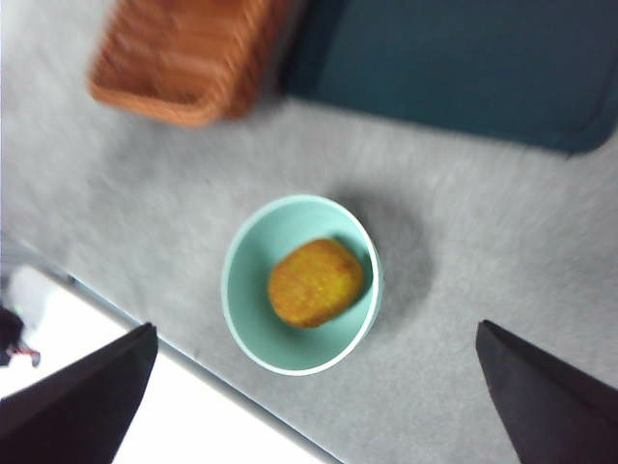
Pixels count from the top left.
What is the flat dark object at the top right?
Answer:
It looks like a dark tray.
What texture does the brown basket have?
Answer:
Woven
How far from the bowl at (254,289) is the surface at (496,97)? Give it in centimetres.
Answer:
Going straight from the surface at (496,97) to the bowl at (254,289) covers 22.5 cm.
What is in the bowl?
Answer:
A rounded orange-brown object
